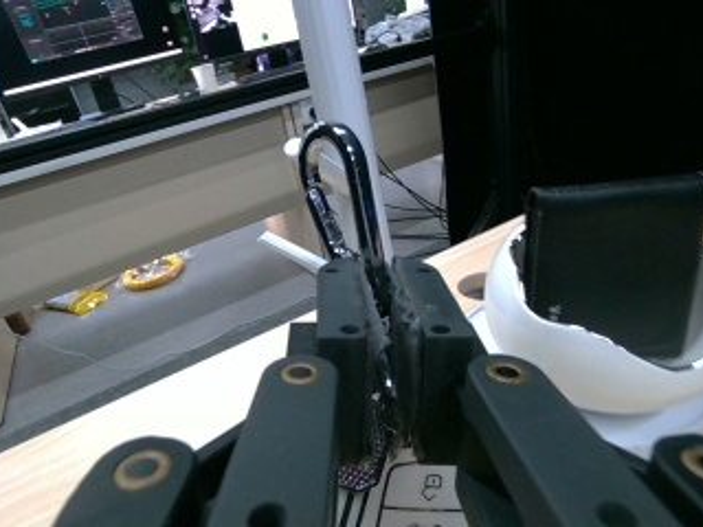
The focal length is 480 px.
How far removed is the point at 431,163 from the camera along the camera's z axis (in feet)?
7.228

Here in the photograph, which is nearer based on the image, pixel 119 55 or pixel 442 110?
pixel 442 110

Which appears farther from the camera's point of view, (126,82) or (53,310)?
(53,310)

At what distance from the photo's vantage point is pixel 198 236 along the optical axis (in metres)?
1.578

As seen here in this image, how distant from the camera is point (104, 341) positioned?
5.905 ft

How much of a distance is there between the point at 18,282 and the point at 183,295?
75.3cm

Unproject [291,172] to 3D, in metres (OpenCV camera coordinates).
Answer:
(-0.214, -0.321, 1.677)

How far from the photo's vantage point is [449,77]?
1430mm

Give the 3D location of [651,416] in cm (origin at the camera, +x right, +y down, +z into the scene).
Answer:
(17.3, 8.8, 27.9)

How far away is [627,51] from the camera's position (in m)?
1.084

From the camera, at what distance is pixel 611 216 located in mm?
264

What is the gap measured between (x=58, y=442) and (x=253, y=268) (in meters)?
1.823

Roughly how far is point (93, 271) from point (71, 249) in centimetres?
9.5

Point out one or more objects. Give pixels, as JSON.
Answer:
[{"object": "dark metal carabiner clip", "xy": [343, 187]}]

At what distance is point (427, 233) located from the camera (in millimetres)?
2305

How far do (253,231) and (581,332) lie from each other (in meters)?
2.445

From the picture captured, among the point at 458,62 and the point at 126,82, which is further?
the point at 126,82

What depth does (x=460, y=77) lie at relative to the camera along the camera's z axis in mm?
1440
